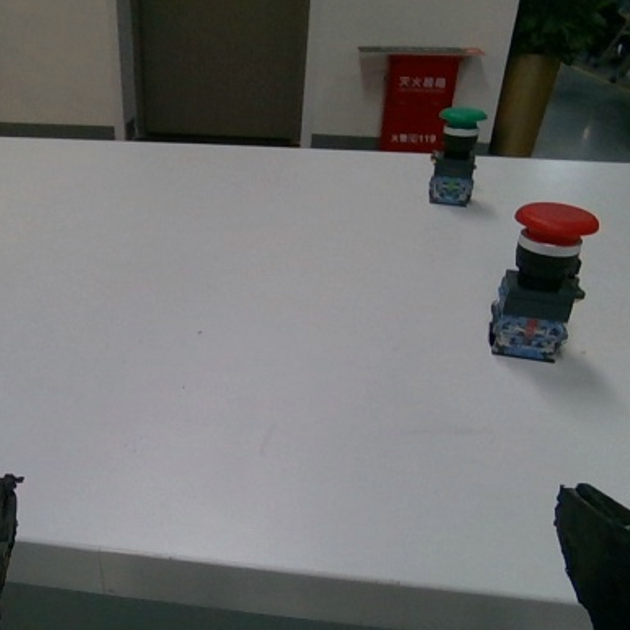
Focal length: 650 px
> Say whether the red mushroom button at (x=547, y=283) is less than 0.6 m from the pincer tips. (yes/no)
Yes.
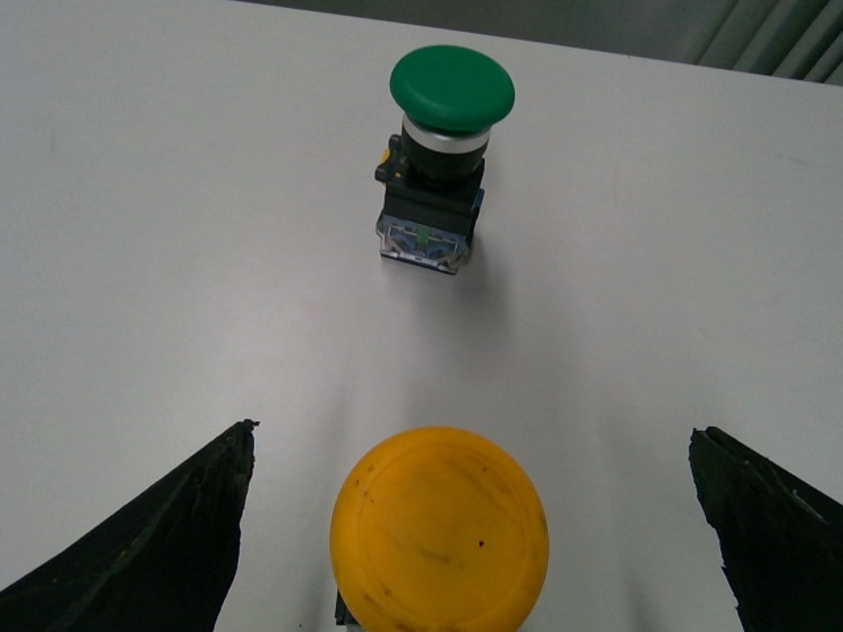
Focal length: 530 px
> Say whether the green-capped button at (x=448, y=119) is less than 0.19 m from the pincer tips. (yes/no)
Yes.
